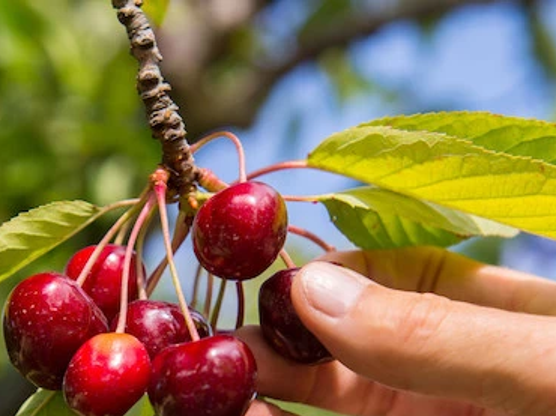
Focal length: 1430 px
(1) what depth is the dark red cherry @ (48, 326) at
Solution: Looks like 29.8 centimetres.
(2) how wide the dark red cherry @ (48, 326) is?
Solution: About 2.3 centimetres across.
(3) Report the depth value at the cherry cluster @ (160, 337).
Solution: 30.7 centimetres, roughly.
